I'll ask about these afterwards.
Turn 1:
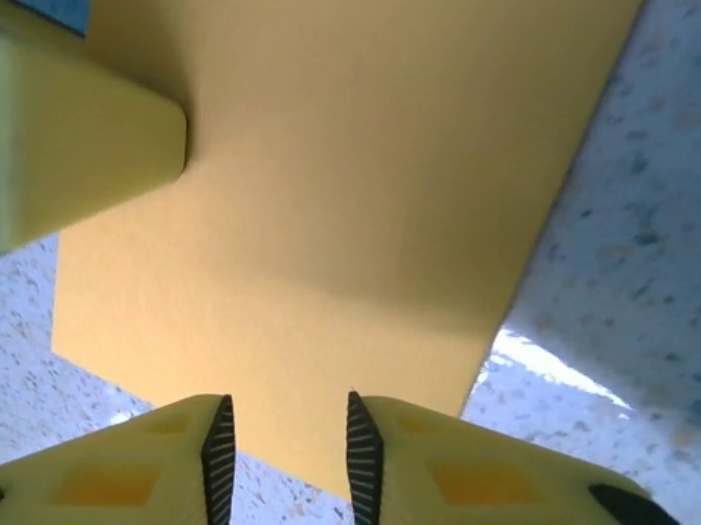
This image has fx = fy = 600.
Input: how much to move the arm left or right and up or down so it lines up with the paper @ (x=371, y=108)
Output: Right 0.016 metres, up 0.038 metres
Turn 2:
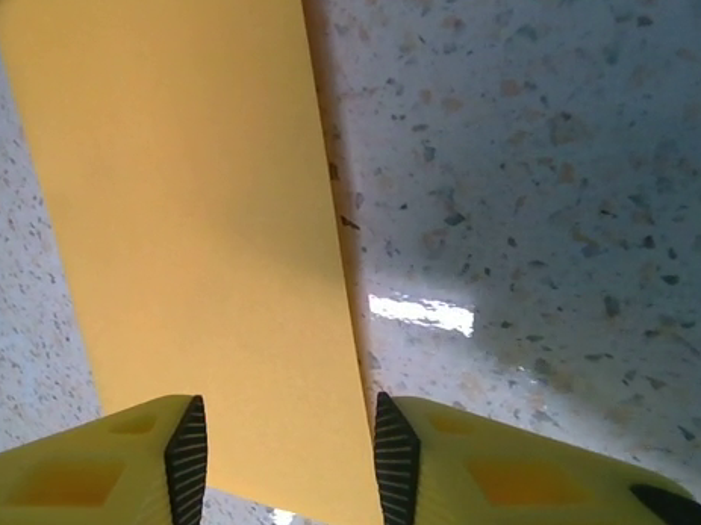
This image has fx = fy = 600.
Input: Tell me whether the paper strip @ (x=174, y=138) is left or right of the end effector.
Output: Left
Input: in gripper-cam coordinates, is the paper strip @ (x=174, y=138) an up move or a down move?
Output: Up
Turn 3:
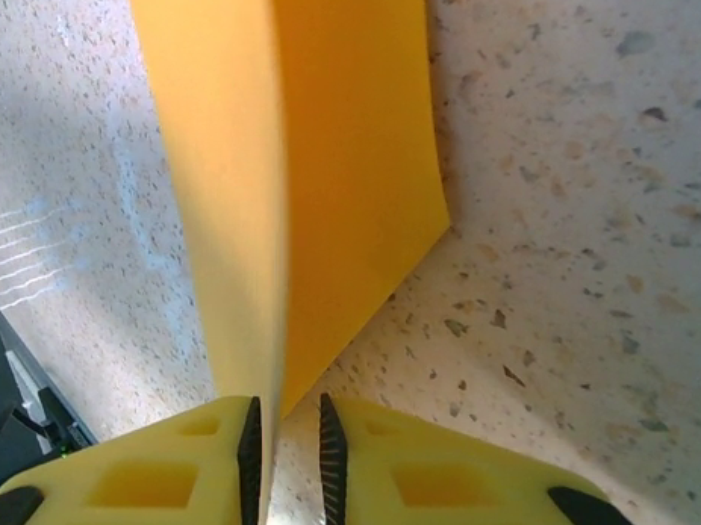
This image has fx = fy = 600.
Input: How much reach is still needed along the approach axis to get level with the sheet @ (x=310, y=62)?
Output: 0.019 metres
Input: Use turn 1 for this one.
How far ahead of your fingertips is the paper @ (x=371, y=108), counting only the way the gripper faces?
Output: 0.045 metres
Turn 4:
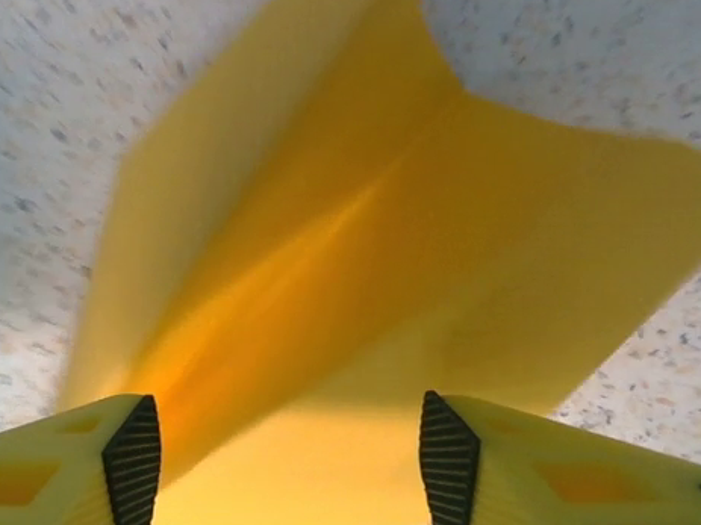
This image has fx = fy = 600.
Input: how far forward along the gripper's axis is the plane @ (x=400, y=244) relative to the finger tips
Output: 0.064 metres
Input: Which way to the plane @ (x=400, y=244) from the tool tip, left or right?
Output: Right
